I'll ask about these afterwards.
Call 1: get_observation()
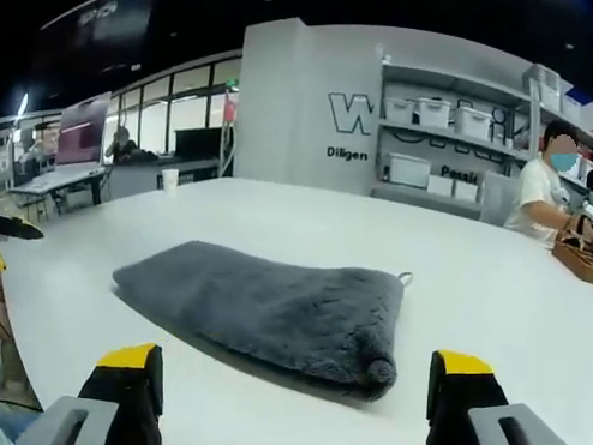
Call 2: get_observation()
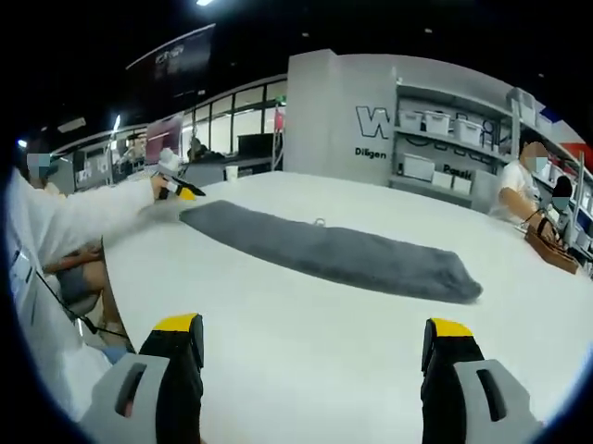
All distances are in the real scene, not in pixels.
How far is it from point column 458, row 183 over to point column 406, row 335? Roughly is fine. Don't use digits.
Two hundred forty-three centimetres

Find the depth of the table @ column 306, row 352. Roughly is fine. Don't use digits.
Eighteen centimetres

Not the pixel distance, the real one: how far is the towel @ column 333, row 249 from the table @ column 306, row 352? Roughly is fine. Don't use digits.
Twenty-one centimetres

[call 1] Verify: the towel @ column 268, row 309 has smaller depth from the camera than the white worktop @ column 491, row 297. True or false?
True

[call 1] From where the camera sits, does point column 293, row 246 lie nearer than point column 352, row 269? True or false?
False

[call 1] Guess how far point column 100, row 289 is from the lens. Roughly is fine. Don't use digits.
Twenty-seven centimetres

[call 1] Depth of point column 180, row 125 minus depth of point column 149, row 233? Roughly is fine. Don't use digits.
Three hundred fifty-four centimetres

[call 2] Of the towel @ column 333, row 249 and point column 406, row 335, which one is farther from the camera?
The towel @ column 333, row 249

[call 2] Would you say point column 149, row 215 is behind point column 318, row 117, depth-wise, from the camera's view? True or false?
False

